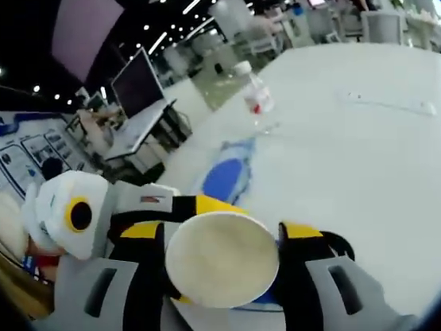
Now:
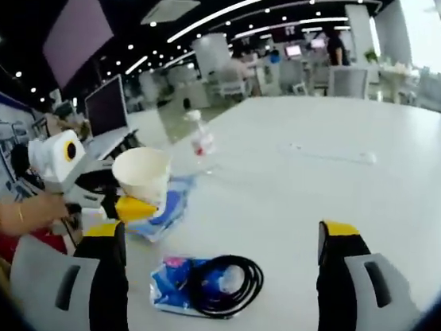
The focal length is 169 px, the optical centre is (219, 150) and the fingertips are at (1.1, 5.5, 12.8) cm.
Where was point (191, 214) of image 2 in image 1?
[257, 183]
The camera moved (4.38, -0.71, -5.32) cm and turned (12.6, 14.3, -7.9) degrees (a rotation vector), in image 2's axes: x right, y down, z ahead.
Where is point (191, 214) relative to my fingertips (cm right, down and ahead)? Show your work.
In image 1: (257, 183)
Lens distortion: too large to triangulate
Depth by eye ≈ 34.2 cm
Right of the camera ≈ -6.0 cm
Down from the camera ≈ 13.7 cm
From the fingertips = (right, down, depth) - fingertips = (-6.0, 13.7, 34.2) - (1.1, 5.5, 12.8) = (-7.1, 8.2, 21.4) cm
Between the fingers? no
